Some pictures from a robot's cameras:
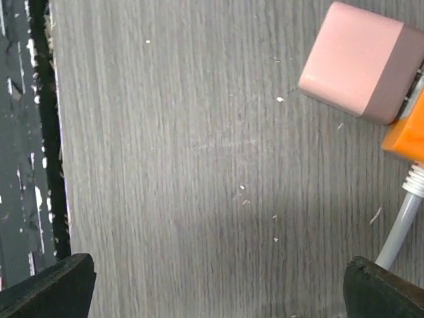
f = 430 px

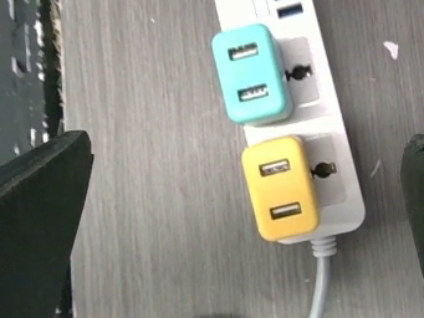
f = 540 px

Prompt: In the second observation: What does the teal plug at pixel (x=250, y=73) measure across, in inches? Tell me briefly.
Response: About 1 inch.

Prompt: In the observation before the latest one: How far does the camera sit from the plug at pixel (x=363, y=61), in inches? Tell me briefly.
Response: Roughly 7 inches.

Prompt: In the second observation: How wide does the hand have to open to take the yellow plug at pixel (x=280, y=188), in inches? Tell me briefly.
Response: Roughly 1 inch.

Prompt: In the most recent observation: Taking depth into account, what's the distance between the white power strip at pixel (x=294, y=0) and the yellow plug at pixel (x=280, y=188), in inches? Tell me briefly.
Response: That's roughly 4 inches.

